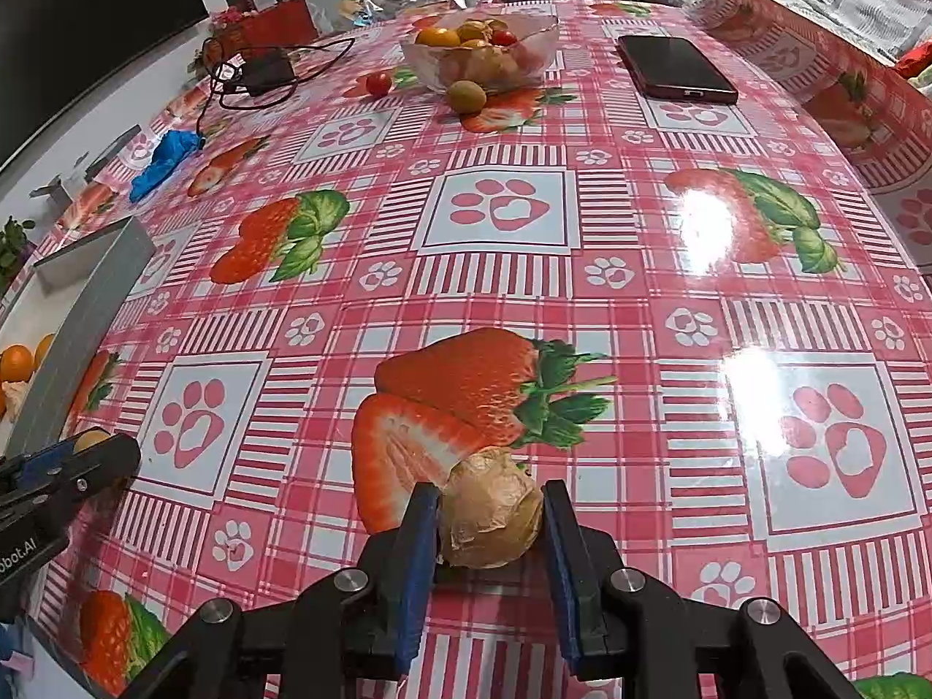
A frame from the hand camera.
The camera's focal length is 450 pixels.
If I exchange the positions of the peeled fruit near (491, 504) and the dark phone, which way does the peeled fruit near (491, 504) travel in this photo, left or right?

Right

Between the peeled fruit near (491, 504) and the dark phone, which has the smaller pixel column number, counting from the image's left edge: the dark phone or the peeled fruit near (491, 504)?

The peeled fruit

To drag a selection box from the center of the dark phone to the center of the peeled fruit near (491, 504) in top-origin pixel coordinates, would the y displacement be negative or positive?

Positive

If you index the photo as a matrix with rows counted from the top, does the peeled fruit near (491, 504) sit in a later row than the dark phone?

Yes

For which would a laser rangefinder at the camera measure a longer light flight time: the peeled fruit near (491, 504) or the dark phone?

The dark phone

